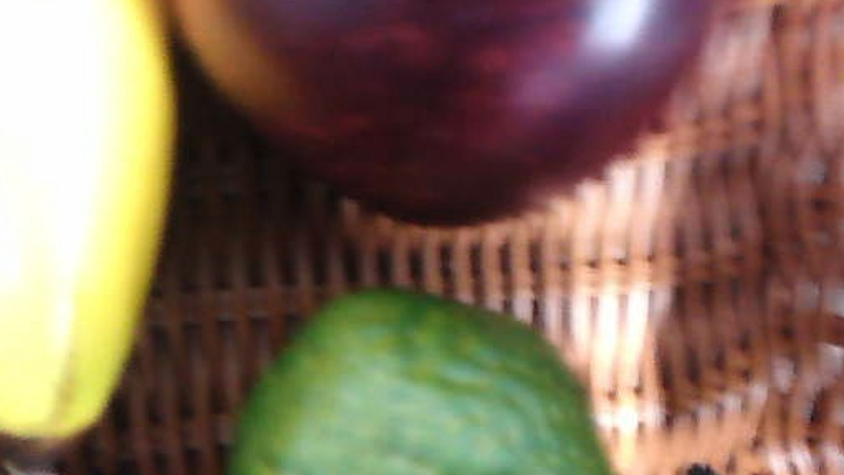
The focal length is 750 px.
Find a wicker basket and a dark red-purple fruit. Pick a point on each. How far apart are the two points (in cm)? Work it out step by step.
Wicker basket: at (732, 242), depth ≈ 13.8 cm
Dark red-purple fruit: at (452, 53), depth ≈ 7.2 cm
Offset across the image ≈ 5.6 cm
Depth offset = 13.8 - 7.2 = 6.6 cm
Distance = √(offset across the image² + depth offset²) = √(5.6² + 6.6²) = 8.7 cm
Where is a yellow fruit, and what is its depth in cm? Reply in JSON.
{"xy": [10, 161], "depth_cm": 8.7}
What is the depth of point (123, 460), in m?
0.13
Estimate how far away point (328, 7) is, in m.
0.07
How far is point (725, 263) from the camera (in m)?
0.14
